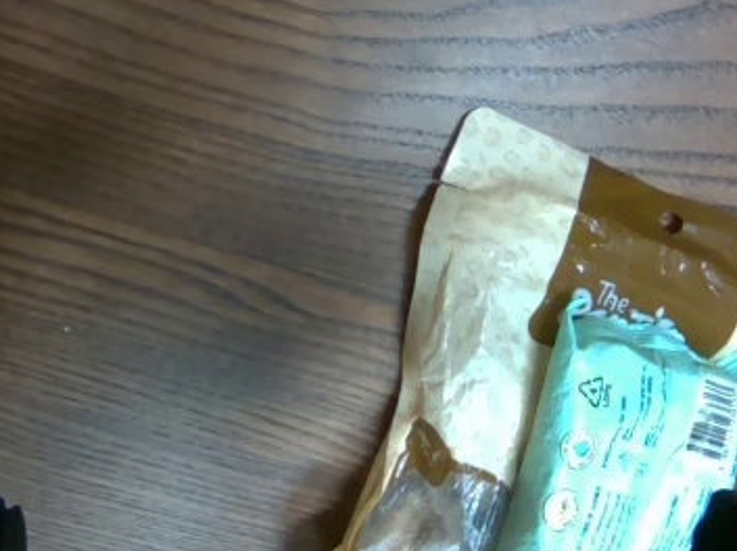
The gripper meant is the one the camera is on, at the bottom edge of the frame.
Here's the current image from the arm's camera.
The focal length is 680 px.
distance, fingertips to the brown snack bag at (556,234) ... 14.7cm.
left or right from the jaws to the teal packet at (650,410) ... Right.
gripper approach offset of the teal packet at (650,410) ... 9.7cm.
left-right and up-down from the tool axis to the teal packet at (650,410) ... Right by 9.6cm / down by 5.2cm.
